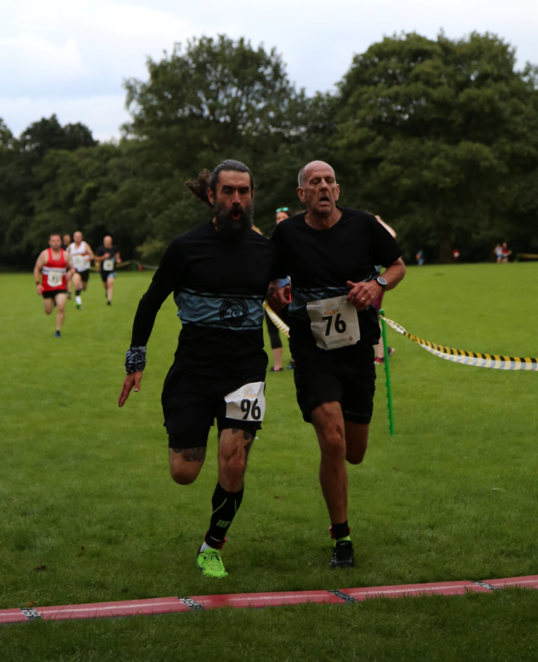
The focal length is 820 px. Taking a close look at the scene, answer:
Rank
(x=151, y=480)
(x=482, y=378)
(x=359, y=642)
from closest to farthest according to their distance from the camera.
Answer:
(x=359, y=642), (x=151, y=480), (x=482, y=378)

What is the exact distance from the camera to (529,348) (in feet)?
47.4

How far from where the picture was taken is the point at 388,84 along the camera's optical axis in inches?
2151

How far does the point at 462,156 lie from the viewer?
49938 millimetres

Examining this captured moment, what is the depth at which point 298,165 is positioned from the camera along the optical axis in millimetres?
54656

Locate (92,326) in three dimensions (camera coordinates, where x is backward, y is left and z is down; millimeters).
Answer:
(-18953, 4111, -98)

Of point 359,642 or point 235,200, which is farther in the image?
point 235,200

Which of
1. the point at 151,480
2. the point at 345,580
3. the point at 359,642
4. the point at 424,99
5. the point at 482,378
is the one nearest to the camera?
the point at 359,642

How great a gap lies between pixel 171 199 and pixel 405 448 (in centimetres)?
5110

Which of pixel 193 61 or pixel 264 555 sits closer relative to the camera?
pixel 264 555

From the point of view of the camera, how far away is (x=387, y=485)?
681cm

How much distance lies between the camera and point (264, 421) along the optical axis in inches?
375

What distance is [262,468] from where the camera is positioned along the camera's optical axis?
7.43 m

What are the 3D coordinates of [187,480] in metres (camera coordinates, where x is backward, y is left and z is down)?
(-4.79, 0.48, 0.88)

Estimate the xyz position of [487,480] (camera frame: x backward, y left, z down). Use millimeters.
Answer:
(-6883, -1842, 1258)

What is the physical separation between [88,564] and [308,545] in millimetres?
1421

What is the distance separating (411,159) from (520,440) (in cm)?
4548

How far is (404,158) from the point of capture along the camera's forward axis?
51.9m

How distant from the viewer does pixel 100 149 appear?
7669 centimetres

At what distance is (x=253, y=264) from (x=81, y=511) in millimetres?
2596

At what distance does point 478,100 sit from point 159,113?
72.2 feet

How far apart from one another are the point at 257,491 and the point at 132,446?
6.86ft
